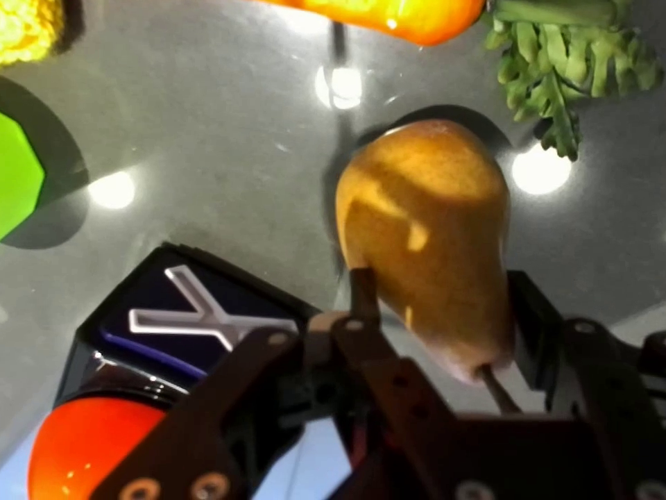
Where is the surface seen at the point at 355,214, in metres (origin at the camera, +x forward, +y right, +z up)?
(0.174, 0.008, 0.012)

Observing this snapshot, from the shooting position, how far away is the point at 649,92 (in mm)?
190

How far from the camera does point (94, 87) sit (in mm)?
230

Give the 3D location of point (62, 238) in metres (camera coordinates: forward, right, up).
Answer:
(0.275, -0.143, 0.006)

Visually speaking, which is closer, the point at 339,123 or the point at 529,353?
the point at 529,353

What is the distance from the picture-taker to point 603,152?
20.4 cm

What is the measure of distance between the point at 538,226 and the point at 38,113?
0.770 feet

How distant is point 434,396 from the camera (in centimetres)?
9.2

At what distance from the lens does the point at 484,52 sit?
19.4cm

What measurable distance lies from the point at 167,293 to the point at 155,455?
15.1 centimetres

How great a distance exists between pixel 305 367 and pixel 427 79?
0.136 m

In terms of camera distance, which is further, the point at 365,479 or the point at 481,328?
the point at 481,328

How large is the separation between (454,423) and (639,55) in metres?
0.157

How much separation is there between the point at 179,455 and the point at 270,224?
171mm

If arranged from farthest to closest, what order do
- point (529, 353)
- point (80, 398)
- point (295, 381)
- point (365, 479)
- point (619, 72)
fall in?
point (80, 398) > point (619, 72) > point (529, 353) > point (295, 381) > point (365, 479)

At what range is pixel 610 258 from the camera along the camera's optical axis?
0.740ft

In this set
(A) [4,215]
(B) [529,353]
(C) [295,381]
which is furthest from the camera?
(A) [4,215]

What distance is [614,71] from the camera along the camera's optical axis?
18.3 centimetres

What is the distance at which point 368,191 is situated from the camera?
0.559 feet

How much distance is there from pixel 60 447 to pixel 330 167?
15.6 cm

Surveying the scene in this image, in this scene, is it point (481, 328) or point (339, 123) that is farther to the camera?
point (339, 123)

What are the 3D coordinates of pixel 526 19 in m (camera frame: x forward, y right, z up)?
(0.170, 0.066, 0.078)

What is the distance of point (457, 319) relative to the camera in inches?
5.78
